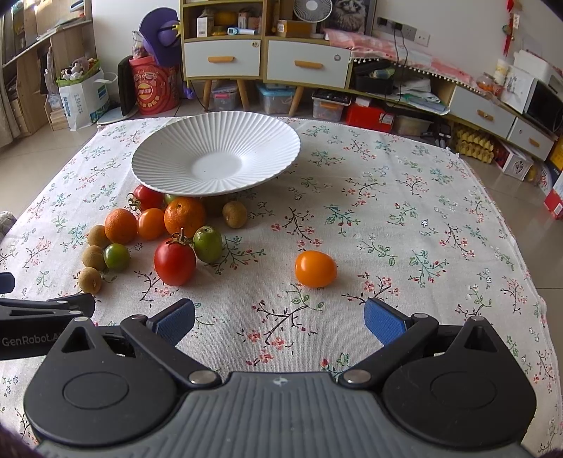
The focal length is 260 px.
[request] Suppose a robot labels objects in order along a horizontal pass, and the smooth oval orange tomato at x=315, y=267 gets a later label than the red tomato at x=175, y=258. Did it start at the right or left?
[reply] Left.
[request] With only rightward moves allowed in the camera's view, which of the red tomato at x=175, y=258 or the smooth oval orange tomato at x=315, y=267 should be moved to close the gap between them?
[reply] The red tomato.
